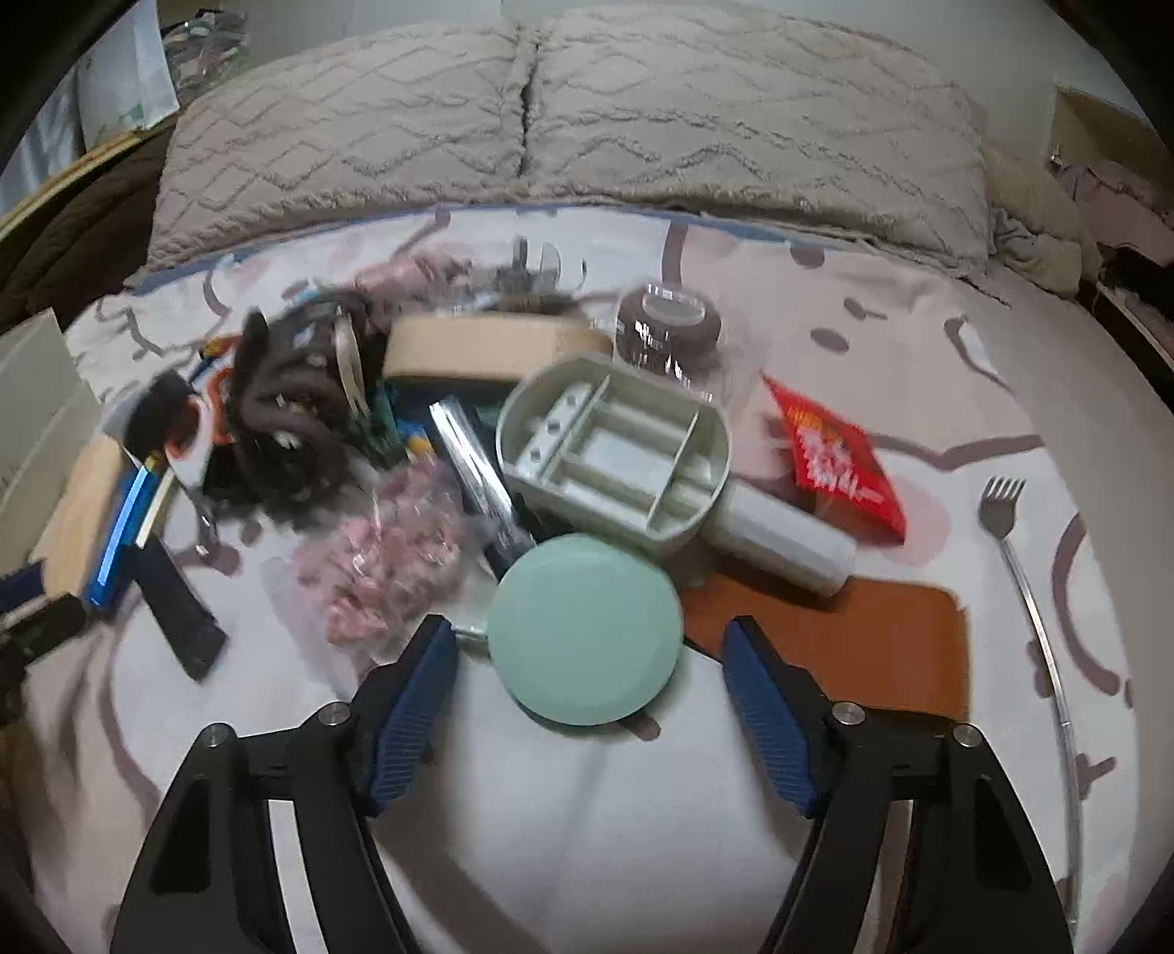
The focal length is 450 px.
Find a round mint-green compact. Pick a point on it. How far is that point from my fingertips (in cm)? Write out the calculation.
Where the fingertips would meet: at (594, 631), depth: about 12.9 cm
Round mint-green compact: at (585, 627), depth: about 10.6 cm
Forward = object depth - fingertip depth = 10.6 - 12.9 = -2.3 cm
Right of the fingertips: about -0.2 cm
Down from the fingertips: about -0.7 cm
Distance = sqrt(forward^2 + right^2 + down^2) = sqrt((-2.3)^2 + (-0.2)^2 + (-0.7)^2) = 2.4 cm
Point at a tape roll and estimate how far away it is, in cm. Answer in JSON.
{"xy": [674, 323], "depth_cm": 17.8}
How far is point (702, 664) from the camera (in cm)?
11.7
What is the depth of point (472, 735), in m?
0.10
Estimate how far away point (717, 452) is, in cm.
11.8
